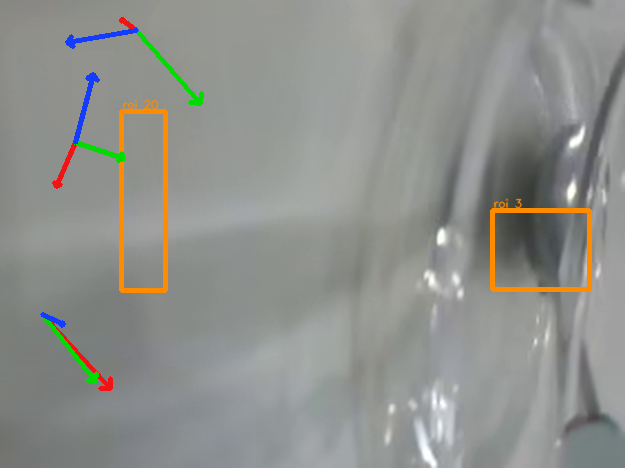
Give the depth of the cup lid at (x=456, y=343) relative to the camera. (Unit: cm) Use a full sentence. The cup lid at (x=456, y=343) has a depth from the camera of 21.2 cm.
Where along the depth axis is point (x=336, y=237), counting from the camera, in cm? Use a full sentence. Point (x=336, y=237) sits 16.9 cm from the camera.
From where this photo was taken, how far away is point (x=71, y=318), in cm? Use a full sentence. Looking through the camera, point (x=71, y=318) is about 12.0 cm away.
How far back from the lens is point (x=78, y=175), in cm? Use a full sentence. Point (x=78, y=175) has a depth from the camera of 11.9 cm.
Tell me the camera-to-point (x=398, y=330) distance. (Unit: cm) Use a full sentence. The distance between the lens and point (x=398, y=330) is 19.1 cm.
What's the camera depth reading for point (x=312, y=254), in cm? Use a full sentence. Along the camera's viewing axis, point (x=312, y=254) is 16.4 cm out.
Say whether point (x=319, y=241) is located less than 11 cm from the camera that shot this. no
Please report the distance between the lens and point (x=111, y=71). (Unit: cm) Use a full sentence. The range from the camera to point (x=111, y=71) is 12.2 cm.
